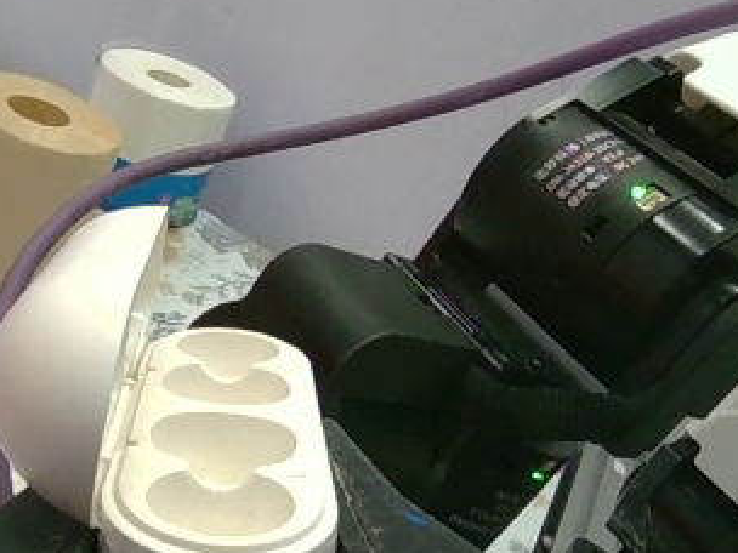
What's the camera depth reading for the spot at (115, 481)? Measure in centimetres. Tell me briefly. The camera is 9.3 cm from the spot at (115, 481).
Would you say the spot at (598, 457) sits under 40 cm away from the camera? (Y/N) N
How distant is the spot at (406, 214) from the spot at (205, 238)? Measure in centimetres. Tell me briefly. 17.1 cm or so.
Say the depth of the spot at (406, 214). Measure in centimetres. Tell me briefly. Somewhere near 81.8 cm.
